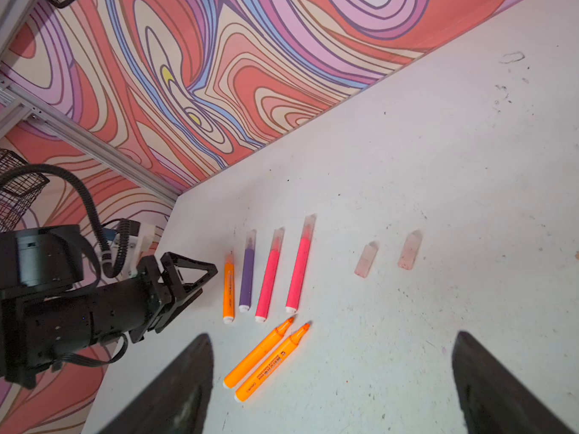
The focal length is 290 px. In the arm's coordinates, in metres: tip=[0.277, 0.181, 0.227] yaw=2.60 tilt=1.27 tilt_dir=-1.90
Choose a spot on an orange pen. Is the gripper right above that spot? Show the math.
Orange pen: pixel (235, 376)
Going straight down, the gripper lands at: (479, 413)
Gap right in the picture ~ -0.279 m
Gap up in the picture ~ 0.054 m
Picture right, in the arm's axes = (cos(yaw), sin(yaw)) = (cos(2.60), sin(2.60)) = (-0.857, 0.516)
Picture up, in the arm's axes = (-sin(yaw), cos(yaw)) = (-0.516, -0.857)
Move = gap right * picture right + gap up * picture up = -0.279 * (-0.857, 0.516) + 0.054 * (-0.516, -0.857) = (0.211, -0.190) m
New position = tip + move = (0.277, 0.181) + (0.211, -0.190) = (0.488, -0.009) m
Length of the move = sqrt(0.211**2 + (-0.190)**2) = 0.284 m
Lined up (within 0.02 m)? 0.284 >= 0.02, so no
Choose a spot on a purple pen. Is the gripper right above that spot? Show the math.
Purple pen: pixel (252, 234)
Going straight down, the gripper lands at: (479, 413)
Gap right in the picture ~ -0.299 m
Gap up in the picture ~ 0.265 m
Picture right, in the arm's axes = (cos(yaw), sin(yaw)) = (cos(2.60), sin(2.60)) = (-0.857, 0.516)
Picture up, in the arm's axes = (-sin(yaw), cos(yaw)) = (-0.516, -0.857)
Move = gap right * picture right + gap up * picture up = -0.299 * (-0.857, 0.516) + 0.265 * (-0.516, -0.857) = (0.120, -0.381) m
New position = tip + move = (0.277, 0.181) + (0.120, -0.381) = (0.397, -0.200) m
Length of the move = sqrt(0.120**2 + (-0.381)**2) = 0.399 m
Lined up (within 0.02 m)? 0.399 >= 0.02, so no
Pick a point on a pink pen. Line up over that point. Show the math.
Pink pen: pixel (295, 291)
Going straight down, the gripper lands at: (479, 413)
Gap right in the picture ~ -0.188 m
Gap up in the picture ~ 0.136 m
Picture right, in the arm's axes = (cos(yaw), sin(yaw)) = (cos(2.60), sin(2.60)) = (-0.857, 0.516)
Picture up, in the arm's axes = (-sin(yaw), cos(yaw)) = (-0.516, -0.857)
Move = gap right * picture right + gap up * picture up = -0.188 * (-0.857, 0.516) + 0.136 * (-0.516, -0.857) = (0.091, -0.214) m
New position = tip + move = (0.277, 0.181) + (0.091, -0.214) = (0.368, -0.033) m
Length of the move = sqrt(0.091**2 + (-0.214)**2) = 0.233 m
Lined up already (within 0.02 m)? 0.233 >= 0.02, so no
